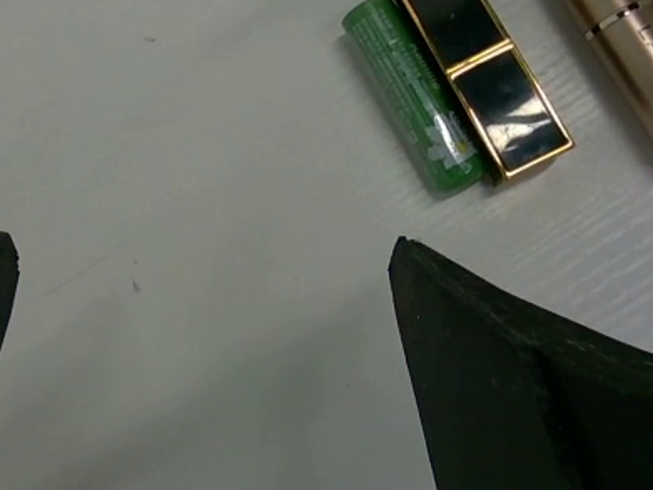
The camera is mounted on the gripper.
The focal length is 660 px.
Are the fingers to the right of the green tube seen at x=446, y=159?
No
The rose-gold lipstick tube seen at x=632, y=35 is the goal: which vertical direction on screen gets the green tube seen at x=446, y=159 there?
up
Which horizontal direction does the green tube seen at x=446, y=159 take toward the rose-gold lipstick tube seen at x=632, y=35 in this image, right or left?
right
